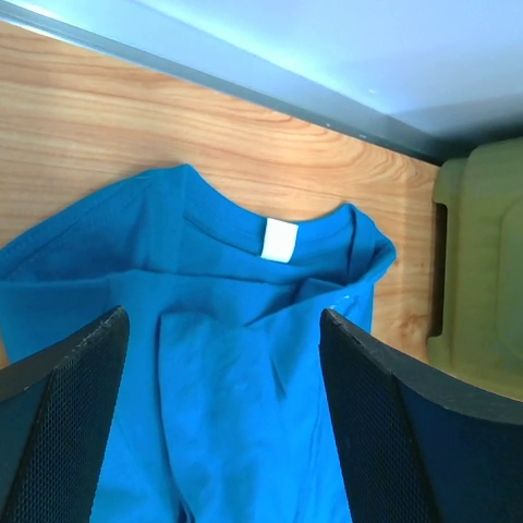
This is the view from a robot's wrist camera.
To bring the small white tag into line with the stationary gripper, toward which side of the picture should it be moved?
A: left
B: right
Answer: A
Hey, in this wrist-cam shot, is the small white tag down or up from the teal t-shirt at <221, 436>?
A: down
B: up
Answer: B
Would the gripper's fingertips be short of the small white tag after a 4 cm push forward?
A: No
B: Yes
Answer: B
